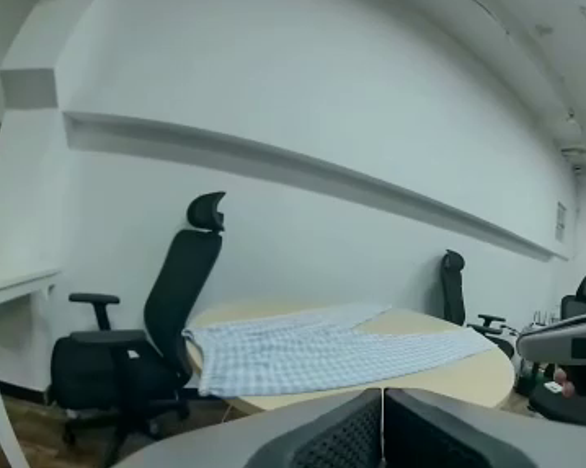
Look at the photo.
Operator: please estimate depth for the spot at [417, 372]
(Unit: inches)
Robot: 17 inches
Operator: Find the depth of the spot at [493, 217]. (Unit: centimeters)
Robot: 178 centimeters
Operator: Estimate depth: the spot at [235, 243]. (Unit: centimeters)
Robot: 142 centimeters
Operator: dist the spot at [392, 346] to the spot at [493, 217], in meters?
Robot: 2.01 meters
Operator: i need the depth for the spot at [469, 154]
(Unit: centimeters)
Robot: 172 centimeters
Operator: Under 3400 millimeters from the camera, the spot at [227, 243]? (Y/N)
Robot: Y
